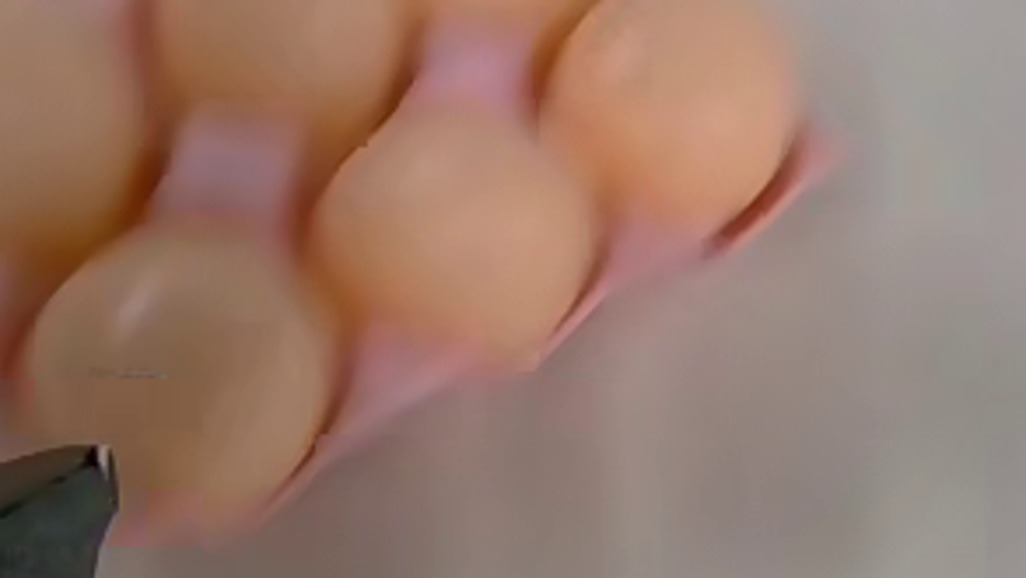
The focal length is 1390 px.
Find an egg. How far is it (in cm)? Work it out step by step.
Location: (674, 78)
Opposite edges: (597, 8), (770, 182)
Size in the image = √((770 − 597)² + (182 − 8)²) = 245 px
True size ≈ 3.7 cm
Depth = focal length × true size ÷ size in the image = 1390 × 3.7 ÷ 245 = 21.0 cm
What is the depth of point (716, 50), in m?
0.201
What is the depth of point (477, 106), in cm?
19.7
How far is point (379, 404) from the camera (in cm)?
18.3
